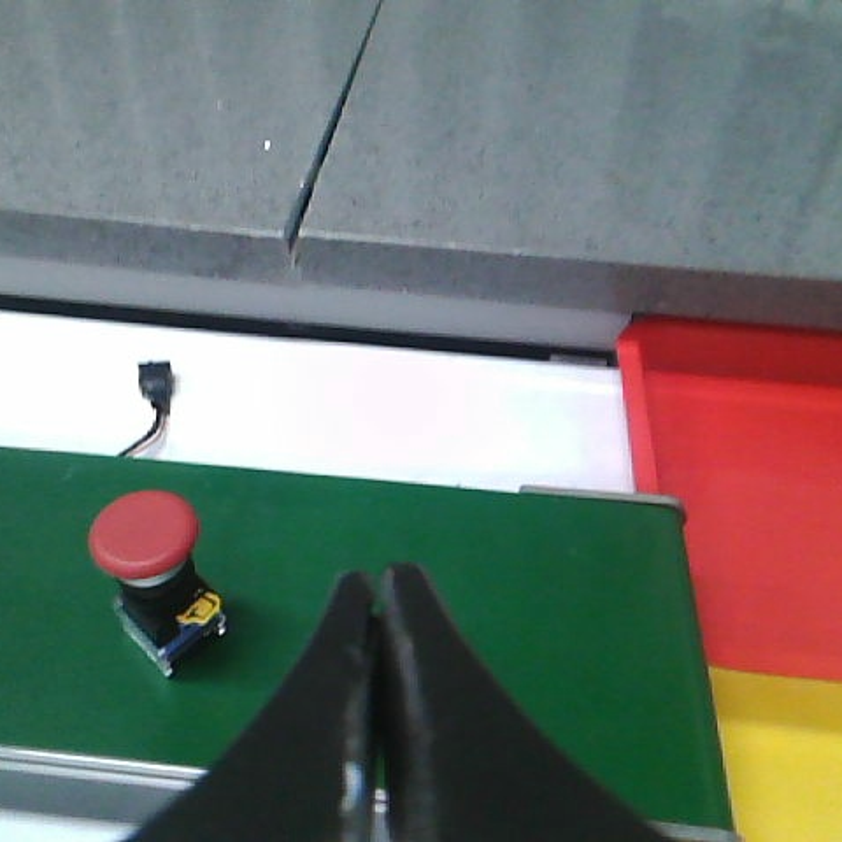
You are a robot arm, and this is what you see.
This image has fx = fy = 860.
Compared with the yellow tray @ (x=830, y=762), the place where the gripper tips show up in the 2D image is higher.
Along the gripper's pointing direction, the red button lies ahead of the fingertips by 17.2 cm.
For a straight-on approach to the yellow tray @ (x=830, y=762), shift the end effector 20.1 cm right and 22.0 cm down.
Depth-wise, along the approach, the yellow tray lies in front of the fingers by 21.5 cm.
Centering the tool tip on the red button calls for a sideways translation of 8.6 cm left.
